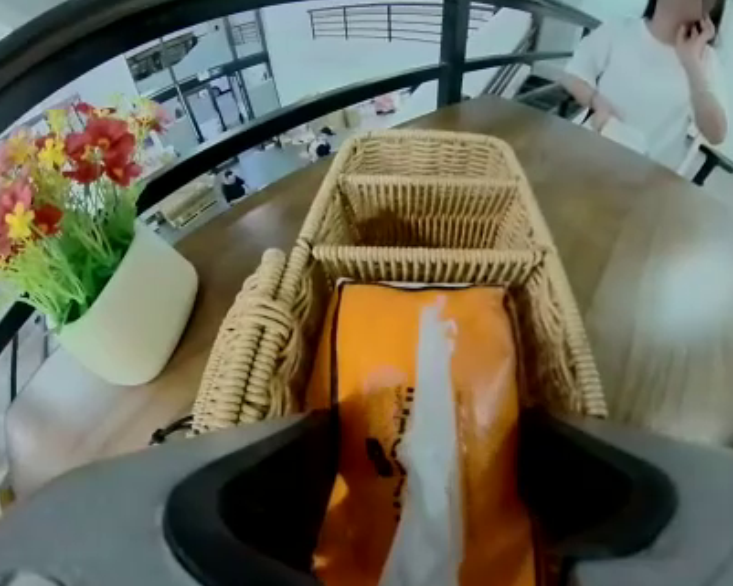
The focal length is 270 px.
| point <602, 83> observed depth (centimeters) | 52 |
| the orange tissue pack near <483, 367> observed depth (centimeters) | 10 |
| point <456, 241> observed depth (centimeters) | 19 |
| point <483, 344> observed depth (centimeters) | 10 |
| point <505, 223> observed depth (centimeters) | 17 |
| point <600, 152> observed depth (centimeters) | 34 |
